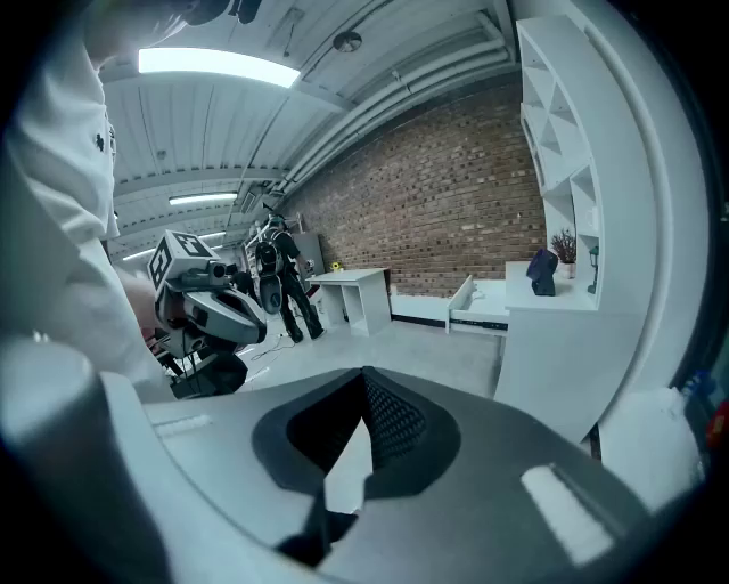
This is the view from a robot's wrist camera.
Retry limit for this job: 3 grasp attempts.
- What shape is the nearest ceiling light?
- It is a long rectangle, bent a little by the wide lens.
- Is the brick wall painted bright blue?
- No, the bricks are brown.
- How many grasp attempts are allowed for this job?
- The job allows 3 grasp attempts.
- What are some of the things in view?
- There are white desks, a tall white shelf unit, a potted plant, a hand-held gripper device, ceiling lights and a person wearing a backpack.
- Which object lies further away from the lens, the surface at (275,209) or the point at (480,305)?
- The surface at (275,209).
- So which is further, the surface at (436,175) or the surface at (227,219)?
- The surface at (227,219).
